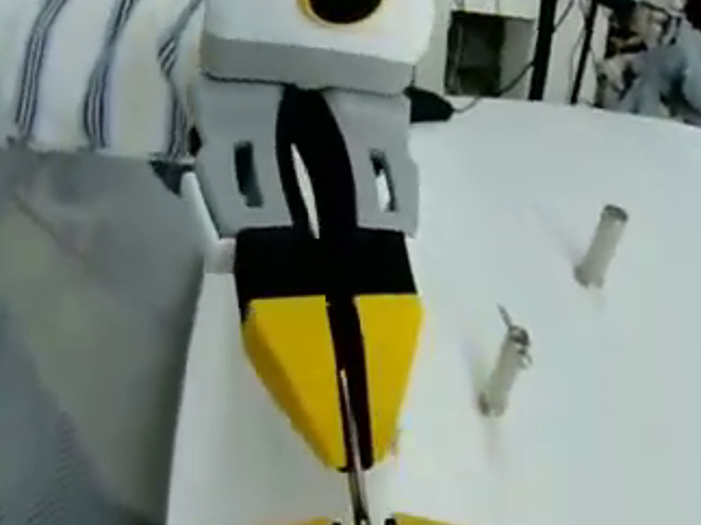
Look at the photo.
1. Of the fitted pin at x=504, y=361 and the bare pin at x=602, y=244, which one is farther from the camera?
The bare pin.
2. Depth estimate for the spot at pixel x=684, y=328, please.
28.4 centimeters.
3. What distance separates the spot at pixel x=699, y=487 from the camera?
19.1 centimeters.
